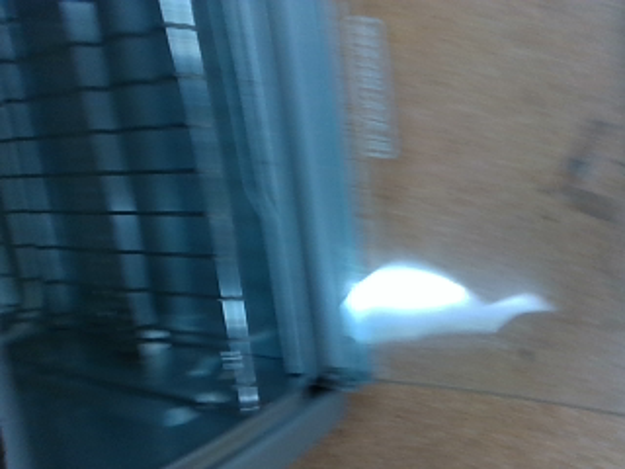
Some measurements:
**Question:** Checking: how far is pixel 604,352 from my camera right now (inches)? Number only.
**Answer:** 12.0

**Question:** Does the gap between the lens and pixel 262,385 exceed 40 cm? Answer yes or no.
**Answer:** No

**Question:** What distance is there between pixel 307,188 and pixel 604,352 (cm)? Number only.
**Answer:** 17.2

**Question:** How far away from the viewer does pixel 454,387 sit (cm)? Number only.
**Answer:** 35.3

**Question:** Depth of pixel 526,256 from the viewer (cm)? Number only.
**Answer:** 31.5

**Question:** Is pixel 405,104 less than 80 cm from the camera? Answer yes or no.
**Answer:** Yes

